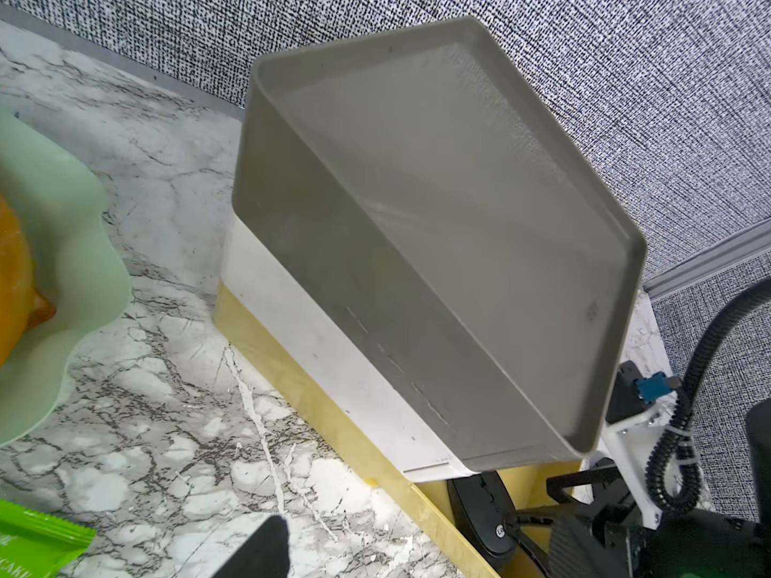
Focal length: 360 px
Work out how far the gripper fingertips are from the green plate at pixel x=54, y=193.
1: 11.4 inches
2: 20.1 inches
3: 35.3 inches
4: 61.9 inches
1
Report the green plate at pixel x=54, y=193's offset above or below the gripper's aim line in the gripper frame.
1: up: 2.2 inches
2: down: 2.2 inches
1
